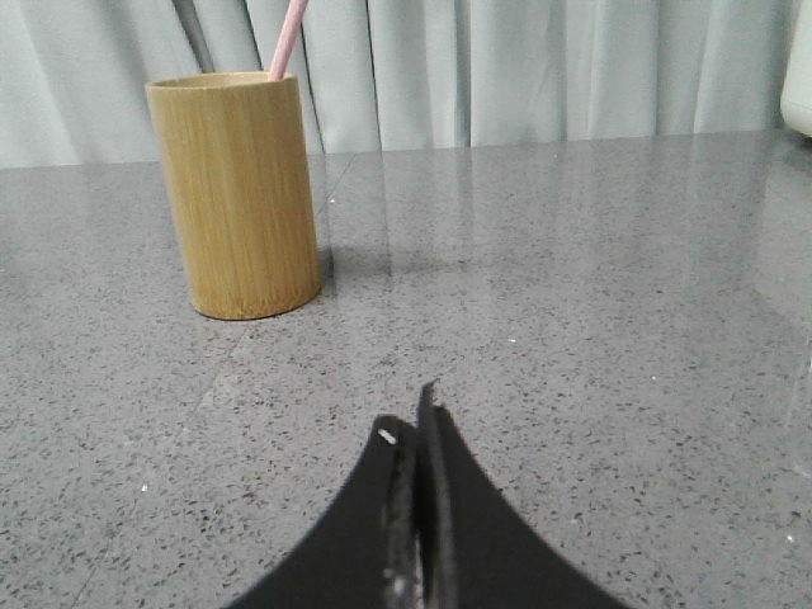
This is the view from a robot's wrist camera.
You're trying to reach the cylinder at pixel (237, 194). Move left or right?
left

How far are the tips of the gripper jaws from the chopstick at pixel (288, 38)? A rough figure will do.
approximately 27 cm

How far must I push the gripper forward so the fingertips line up with the cylinder at pixel (237, 194)? A rough figure will do.
approximately 23 cm

